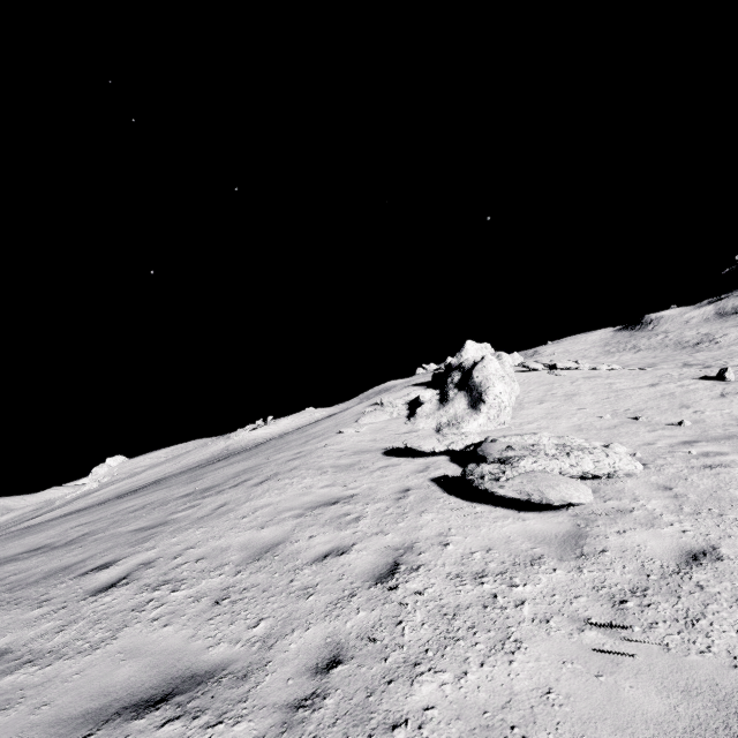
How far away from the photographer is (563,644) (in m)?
2.86

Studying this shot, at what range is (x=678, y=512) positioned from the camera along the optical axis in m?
5.00

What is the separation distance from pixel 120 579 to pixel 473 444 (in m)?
7.49

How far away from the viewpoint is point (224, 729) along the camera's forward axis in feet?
8.25

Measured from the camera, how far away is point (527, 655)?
2779 millimetres

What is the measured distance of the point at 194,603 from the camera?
14.5 ft

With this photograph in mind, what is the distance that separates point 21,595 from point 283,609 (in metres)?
4.89

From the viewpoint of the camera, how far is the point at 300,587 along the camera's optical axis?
4.29 metres

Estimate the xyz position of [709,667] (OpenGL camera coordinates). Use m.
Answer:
(2.30, -2.01, -2.49)

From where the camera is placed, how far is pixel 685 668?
8.20 ft

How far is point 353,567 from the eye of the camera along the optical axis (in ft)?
14.8

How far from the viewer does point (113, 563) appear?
6.11 meters

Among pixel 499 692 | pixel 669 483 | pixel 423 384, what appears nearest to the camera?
pixel 499 692

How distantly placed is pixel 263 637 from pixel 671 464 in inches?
306

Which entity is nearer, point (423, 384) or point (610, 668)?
point (610, 668)

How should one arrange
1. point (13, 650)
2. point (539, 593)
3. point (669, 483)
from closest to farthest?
point (539, 593)
point (13, 650)
point (669, 483)

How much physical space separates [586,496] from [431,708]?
3.57 meters

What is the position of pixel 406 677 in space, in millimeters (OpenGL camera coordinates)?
(275, -2261, -2705)

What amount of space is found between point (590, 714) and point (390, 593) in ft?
6.39

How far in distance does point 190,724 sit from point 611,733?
2730mm

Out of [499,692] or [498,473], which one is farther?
[498,473]

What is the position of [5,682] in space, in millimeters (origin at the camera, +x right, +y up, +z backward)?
(-3516, -3026, -3566)
